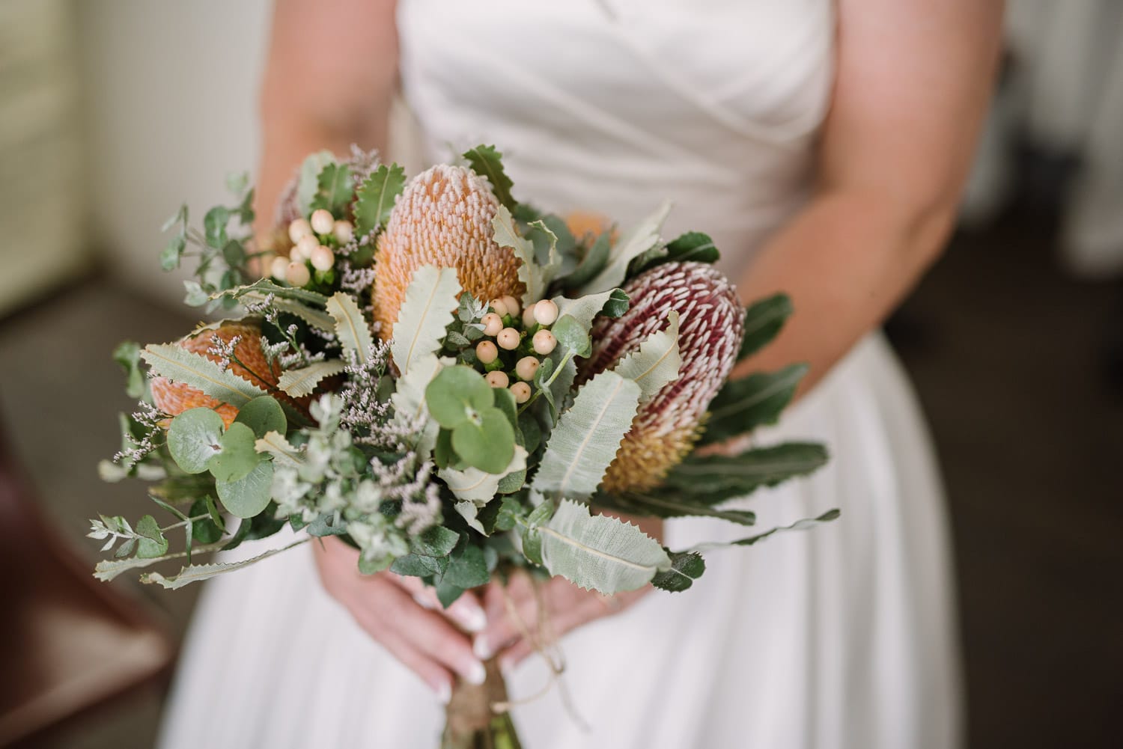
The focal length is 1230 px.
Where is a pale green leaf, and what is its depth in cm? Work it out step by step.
Location: (599, 551)
Endpoints: (538, 531), (668, 569)
Size in the image = √((668 − 538)² + (569 − 531)²) = 135 px
Real size ≈ 6.3 cm
Distance = focal length × real size ÷ size in the image = 1230 × 6.3 ÷ 135 = 57.4 cm
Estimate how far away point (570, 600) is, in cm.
76.8
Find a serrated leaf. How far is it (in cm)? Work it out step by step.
Location: (210, 569)
Endpoints: (141, 581), (307, 540)
Size in the image = √((307 − 141)² + (581 − 540)²) = 171 px
Real size ≈ 7.8 cm
Distance = focal length × real size ÷ size in the image = 1230 × 7.8 ÷ 171 = 56.1 cm
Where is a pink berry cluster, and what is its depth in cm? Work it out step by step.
Location: (516, 343)
Endpoints: (505, 387), (527, 307)
Size in the image = √((527 − 505)² + (387 − 307)²) = 83 px
Real size ≈ 3.8 cm
Distance = focal length × real size ÷ size in the image = 1230 × 3.8 ÷ 83 = 56.3 cm
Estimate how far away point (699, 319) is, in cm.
57.6
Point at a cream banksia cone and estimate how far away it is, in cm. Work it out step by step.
Location: (695, 370)
Endpoints: (637, 490), (695, 263)
Size in the image = √((695 − 637)² + (490 − 263)²) = 234 px
Real size ≈ 11.2 cm
Distance = focal length × real size ÷ size in the image = 1230 × 11.2 ÷ 234 = 58.9 cm
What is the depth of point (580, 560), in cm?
57.4
